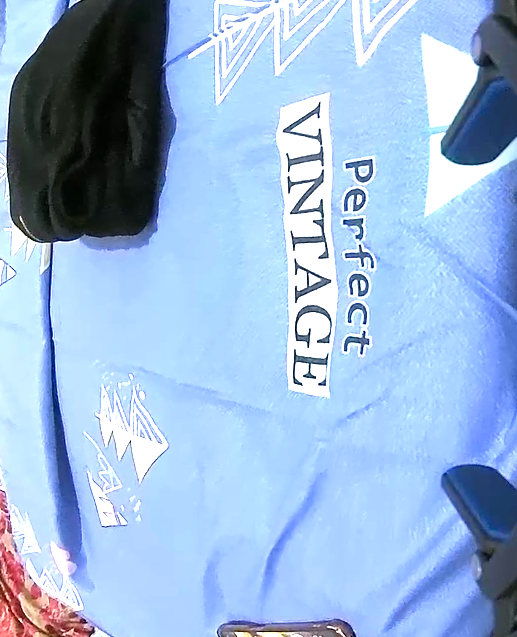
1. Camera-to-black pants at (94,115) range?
approximately 32.0 cm
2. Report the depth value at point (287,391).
approximately 28.5 cm
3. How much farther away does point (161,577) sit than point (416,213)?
approximately 24.6 cm
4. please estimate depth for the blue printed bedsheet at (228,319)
approximately 31.7 cm
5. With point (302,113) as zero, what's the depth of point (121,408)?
approximately 19.5 cm
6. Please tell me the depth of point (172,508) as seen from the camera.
approximately 39.8 cm
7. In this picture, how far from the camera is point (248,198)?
approximately 29.1 cm
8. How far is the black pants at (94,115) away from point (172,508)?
approximately 32.8 cm
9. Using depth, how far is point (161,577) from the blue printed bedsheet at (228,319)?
approximately 31.8 cm
